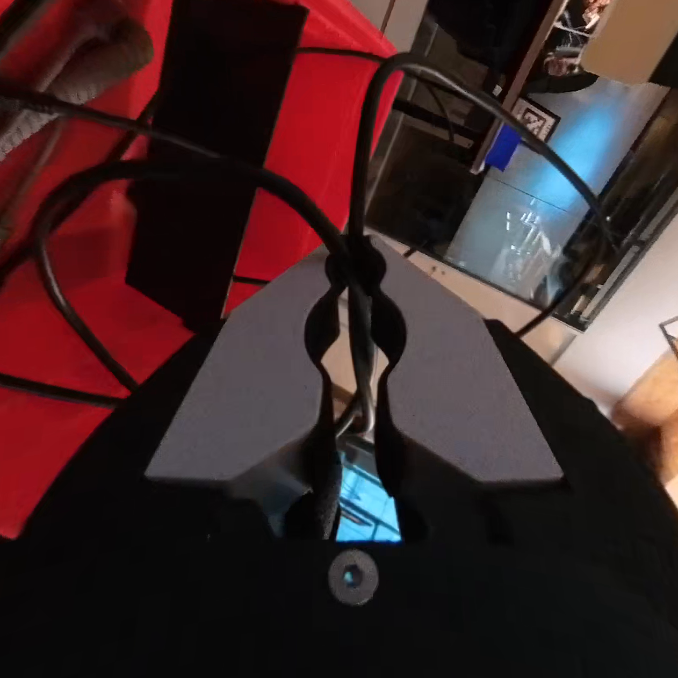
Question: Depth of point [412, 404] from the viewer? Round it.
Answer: It's about 0.08 m away.

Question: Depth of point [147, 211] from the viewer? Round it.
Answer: It's about 0.26 m away.

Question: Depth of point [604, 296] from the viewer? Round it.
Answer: It's about 3.83 m away.

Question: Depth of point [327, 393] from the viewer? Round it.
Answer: It's about 0.08 m away.

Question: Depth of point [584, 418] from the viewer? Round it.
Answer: It's about 0.07 m away.

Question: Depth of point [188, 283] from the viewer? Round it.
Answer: It's about 0.27 m away.

